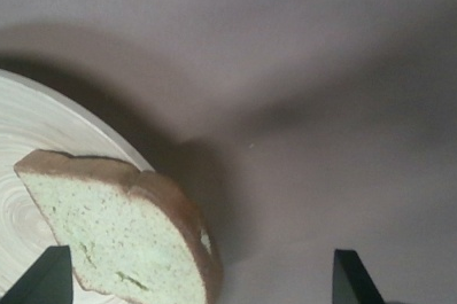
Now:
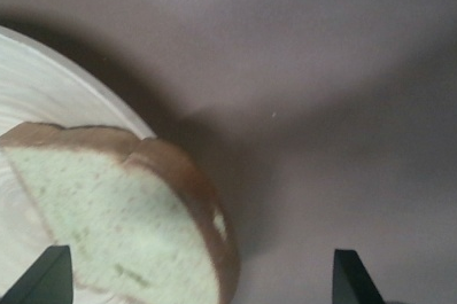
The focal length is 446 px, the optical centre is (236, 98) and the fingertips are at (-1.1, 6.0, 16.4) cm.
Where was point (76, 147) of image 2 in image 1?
[85, 177]
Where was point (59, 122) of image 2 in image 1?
[67, 150]
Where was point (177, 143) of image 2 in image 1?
[171, 176]
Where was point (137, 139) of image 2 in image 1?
[137, 171]
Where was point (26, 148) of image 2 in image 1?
[41, 175]
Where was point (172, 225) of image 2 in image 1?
[166, 243]
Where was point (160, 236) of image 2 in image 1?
[156, 251]
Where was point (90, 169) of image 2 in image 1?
[97, 195]
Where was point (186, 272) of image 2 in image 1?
[178, 280]
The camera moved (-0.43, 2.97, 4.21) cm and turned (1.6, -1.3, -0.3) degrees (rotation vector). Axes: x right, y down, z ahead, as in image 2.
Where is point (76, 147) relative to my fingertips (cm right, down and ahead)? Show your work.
Same point in image 1: (85, 177)
Lens distortion: small
Without the rotation = (85, 177) rotated by (-1.6, 1.3, 0.3) degrees = (95, 189)
Parallax in y = 189 - 147 = 42 px
Pixels from centre = 189 - 98 = 91 px
Depth = (focal length * move down - pixels from centre * move ahead) / parallax = (446 * 2.97 - 91 * 4.21) / 42 = (1324.62 - 383.11) / 42 = 941.51 / 42 = 22.4 cm
Right of the camera = (x - centre x) * depth / focal length = (76 - 236) * 22.4 / 446 = -8.0 cm
Down from the camera = (y - centre y) * depth / focal length = (147 - 98) * 22.4 / 446 = 2.5 cm
Offset = (right, down, depth) - fingertips = (-8.0, 2.5, 22.4) - (-1.1, 6.0, 16.4) = (-6.9, -3.5, 6.0) cm
Would closing now pinch that exact spot? no
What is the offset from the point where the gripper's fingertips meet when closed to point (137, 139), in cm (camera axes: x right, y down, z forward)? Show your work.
Same point in image 1: (137, 171)
Lens distortion: small
Without the rotation = (137, 171) rotated by (-1.6, 1.3, 0.3) degrees = (147, 183)
Parallax in y = 183 - 139 = 44 px
Pixels from centre = 183 - 98 = 85 px
Depth = (focal length * move down - pixels from centre * move ahead) / parallax = (446 * 2.97 - 85 * 4.21) / 44 = (1324.62 - 357.85) / 44 = 966.77 / 44 = 22.0 cm
Right of the camera = (x - centre x) * depth / focal length = (137 - 236) * 22.0 / 446 = -4.9 cm
Down from the camera = (y - centre y) * depth / focal length = (139 - 98) * 22.0 / 446 = 2.0 cm
Offset = (right, down, depth) - fingertips = (-4.9, 2.0, 22.0) - (-1.1, 6.0, 16.4) = (-3.8, -4.0, 5.6) cm
Would closing now pinch that exact spot? no
